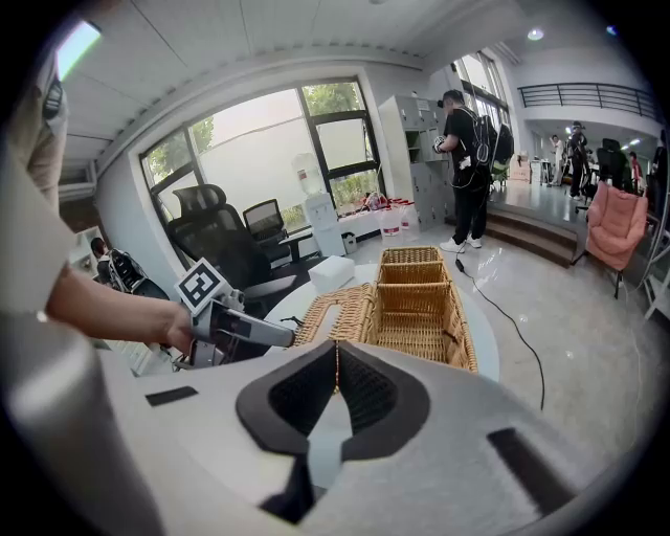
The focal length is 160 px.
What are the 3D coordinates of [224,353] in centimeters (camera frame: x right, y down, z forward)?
(-16.3, 13.2, 17.9)

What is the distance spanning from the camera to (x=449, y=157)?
1.67m

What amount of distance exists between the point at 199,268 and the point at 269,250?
151.0 centimetres

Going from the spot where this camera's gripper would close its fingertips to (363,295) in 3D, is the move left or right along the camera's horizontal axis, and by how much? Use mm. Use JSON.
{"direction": "right", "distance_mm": 47}

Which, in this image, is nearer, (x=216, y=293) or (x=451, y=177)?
(x=216, y=293)

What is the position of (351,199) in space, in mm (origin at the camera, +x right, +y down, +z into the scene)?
(211, -998, 2411)

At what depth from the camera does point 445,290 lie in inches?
8.72

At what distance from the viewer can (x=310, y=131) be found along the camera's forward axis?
1.81 m

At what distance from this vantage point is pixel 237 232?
2.762 feet

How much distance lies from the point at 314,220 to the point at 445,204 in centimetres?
193.6

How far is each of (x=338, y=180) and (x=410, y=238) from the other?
1360mm

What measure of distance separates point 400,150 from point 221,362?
2.37 metres

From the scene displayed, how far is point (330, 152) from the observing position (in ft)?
6.70

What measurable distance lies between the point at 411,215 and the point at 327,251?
118.0 centimetres

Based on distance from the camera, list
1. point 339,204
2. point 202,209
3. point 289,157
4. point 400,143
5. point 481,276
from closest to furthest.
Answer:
point 202,209 < point 481,276 < point 400,143 < point 289,157 < point 339,204

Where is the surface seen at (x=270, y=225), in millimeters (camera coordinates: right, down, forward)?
(-820, -442, 1805)

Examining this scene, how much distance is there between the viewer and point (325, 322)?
0.21 m

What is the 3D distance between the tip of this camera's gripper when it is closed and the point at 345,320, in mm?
105

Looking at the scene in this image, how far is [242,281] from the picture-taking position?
74.7cm

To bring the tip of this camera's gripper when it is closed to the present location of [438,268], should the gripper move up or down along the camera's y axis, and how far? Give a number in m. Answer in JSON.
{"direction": "up", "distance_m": 0.040}

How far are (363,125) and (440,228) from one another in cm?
196.1

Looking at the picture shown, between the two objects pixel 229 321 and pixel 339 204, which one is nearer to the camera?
pixel 229 321

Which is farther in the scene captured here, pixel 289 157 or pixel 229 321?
pixel 289 157

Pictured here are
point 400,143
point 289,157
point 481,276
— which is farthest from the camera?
point 289,157

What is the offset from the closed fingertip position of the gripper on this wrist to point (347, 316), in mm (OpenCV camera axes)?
(20, 23, 106)

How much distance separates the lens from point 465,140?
0.91 metres

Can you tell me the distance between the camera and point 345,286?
0.42 m
